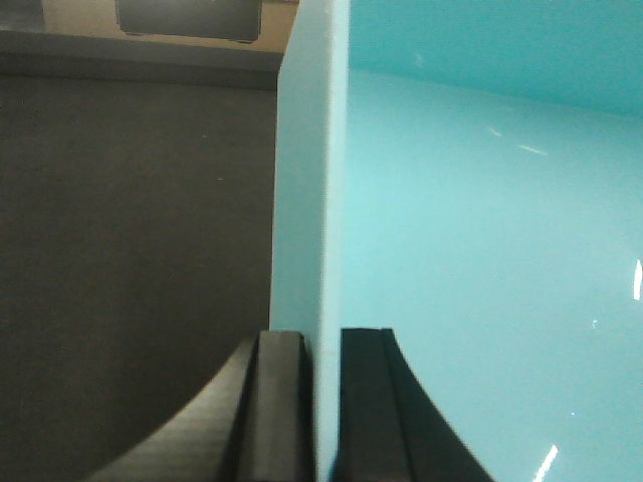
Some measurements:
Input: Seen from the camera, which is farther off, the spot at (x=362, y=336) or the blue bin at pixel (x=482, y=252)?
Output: The blue bin at pixel (x=482, y=252)
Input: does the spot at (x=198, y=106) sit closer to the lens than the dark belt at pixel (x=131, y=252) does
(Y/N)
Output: N
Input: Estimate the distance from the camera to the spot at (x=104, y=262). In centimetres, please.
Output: ~59.7 cm
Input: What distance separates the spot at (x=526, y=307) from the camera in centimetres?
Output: ~22.6 cm
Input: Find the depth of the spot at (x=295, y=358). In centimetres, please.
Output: ~10.1 cm
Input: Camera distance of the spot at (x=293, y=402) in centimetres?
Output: ~9.2 cm
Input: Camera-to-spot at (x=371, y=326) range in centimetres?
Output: ~20.8 cm
